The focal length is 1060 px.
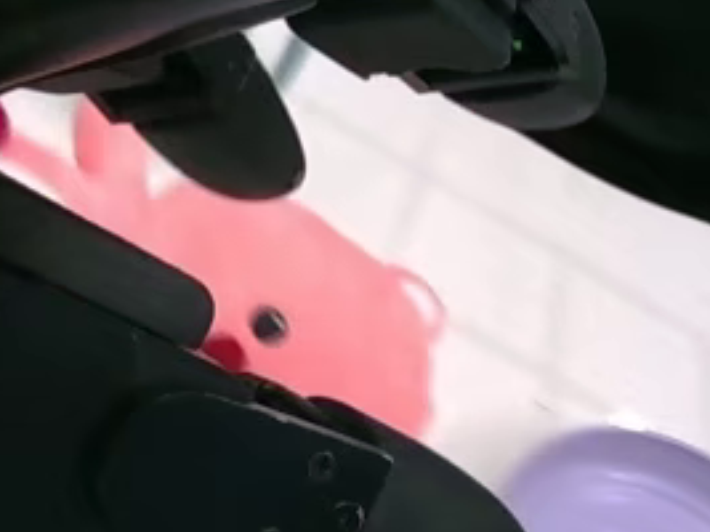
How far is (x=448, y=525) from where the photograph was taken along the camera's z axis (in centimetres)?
12.3

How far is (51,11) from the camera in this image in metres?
0.07

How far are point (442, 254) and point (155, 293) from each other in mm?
401

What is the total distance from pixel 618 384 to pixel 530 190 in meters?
0.13

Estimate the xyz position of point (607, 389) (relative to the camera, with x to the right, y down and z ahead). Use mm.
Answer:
(119, 58, 494)

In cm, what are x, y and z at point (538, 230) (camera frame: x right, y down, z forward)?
(9.7, -1.9, 55.5)

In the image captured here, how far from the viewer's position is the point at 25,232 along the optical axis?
0.10 meters

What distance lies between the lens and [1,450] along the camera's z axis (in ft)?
0.30

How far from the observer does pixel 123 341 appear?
99 millimetres

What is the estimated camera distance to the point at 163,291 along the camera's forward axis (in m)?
0.11

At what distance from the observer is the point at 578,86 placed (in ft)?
0.47

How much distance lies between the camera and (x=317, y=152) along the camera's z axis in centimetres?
50.9

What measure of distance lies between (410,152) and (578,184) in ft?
0.38

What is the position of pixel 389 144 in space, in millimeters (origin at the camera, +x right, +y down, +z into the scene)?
(18, -63, 543)

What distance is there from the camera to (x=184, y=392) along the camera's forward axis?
0.10 metres
